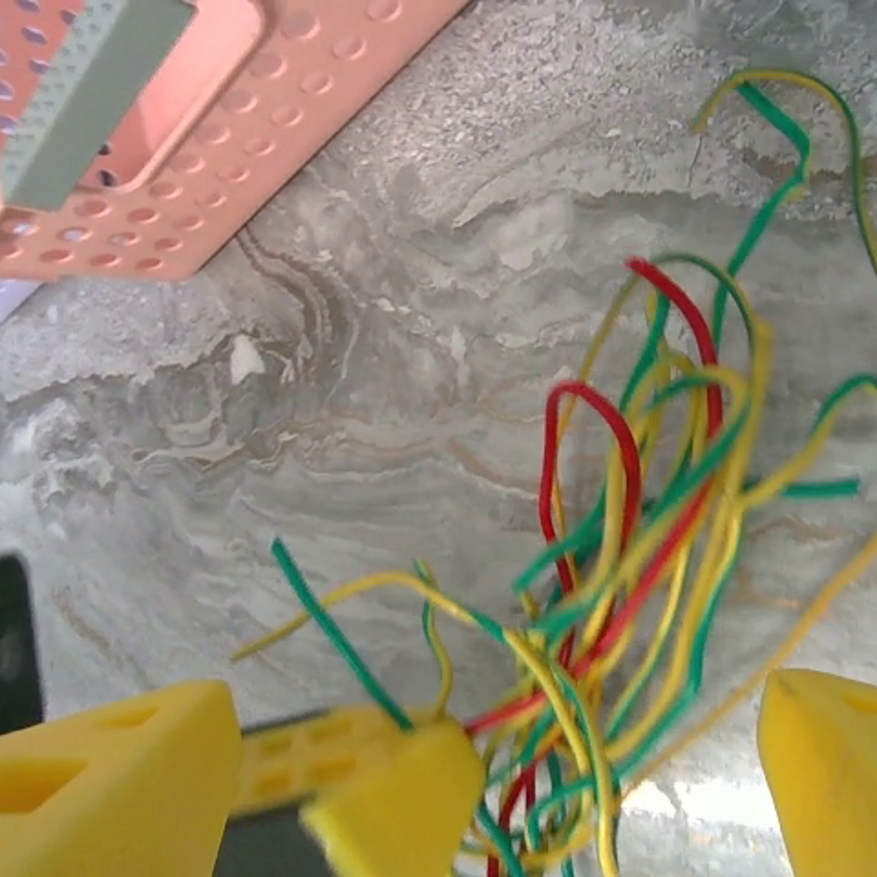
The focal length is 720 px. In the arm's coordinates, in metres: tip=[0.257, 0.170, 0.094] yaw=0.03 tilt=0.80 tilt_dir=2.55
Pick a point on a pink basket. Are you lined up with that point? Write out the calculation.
Pink basket: at (269, 112)
Spot straight below the gripper: (732, 595)
Offset right in the image ~ -0.114 m
Offset up in the image ~ 0.127 m
Image right, in the arm's axes = (cos(yaw), sin(yaw)) = (cos(0.03), sin(0.03)) = (1.000, 0.030)
Image up, in the arm's axes = (-sin(yaw), cos(yaw)) = (-0.030, 1.000)
Move = offset right * image right + offset up * image up = -0.114 * (1.000, 0.030) + 0.127 * (-0.030, 1.000) = (-0.118, 0.124) m
Goal = tip + move = (0.257, 0.170) + (-0.118, 0.124) = (0.139, 0.294) m
Length of the move = sqrt((-0.118)**2 + 0.124**2) = 0.171 m
Lined up (within 0.02 m)? 0.171 >= 0.02, so no
